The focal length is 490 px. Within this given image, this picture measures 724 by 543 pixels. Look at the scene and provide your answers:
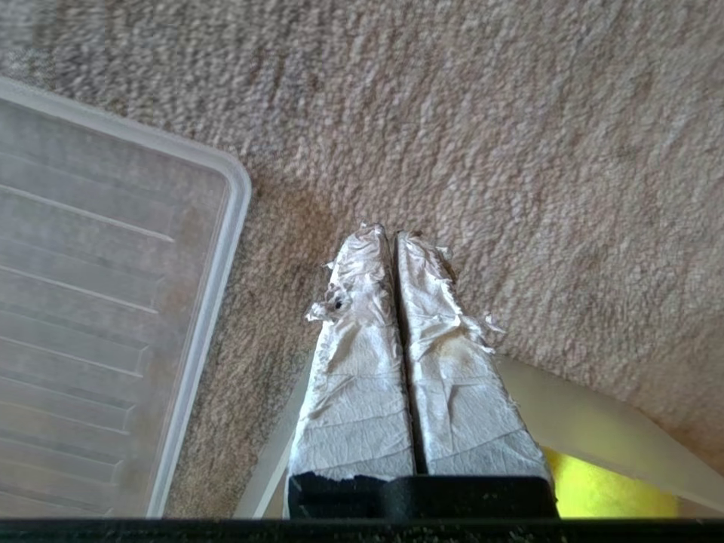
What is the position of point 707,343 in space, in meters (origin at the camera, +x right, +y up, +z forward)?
(0.153, -0.032, 0.218)

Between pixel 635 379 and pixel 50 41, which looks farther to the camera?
pixel 635 379

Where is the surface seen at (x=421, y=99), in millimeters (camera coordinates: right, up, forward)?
(22, 63, 179)

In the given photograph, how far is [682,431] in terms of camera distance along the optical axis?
0.23 m

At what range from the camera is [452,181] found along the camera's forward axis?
18.8 centimetres

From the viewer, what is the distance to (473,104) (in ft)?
0.59

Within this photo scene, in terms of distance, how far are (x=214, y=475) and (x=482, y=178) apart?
0.18m

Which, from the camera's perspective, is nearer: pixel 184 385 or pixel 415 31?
pixel 415 31

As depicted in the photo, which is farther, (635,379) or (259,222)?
(635,379)

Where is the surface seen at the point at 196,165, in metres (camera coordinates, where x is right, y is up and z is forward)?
(-0.063, 0.040, 0.182)

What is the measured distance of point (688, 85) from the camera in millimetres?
182

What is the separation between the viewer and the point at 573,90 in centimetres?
18.0

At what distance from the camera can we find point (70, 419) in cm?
21.3

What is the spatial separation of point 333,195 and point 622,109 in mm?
113

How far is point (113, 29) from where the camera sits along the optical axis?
16.6 centimetres

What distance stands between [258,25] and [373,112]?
0.165ft

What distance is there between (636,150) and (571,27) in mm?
53

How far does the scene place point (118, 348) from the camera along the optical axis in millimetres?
203

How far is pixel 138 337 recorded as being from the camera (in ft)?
0.66

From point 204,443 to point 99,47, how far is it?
0.552ft

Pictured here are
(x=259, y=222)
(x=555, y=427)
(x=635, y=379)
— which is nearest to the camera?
(x=555, y=427)

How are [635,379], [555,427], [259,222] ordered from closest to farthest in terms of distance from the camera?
[555,427] → [259,222] → [635,379]

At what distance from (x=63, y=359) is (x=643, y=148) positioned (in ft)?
0.83
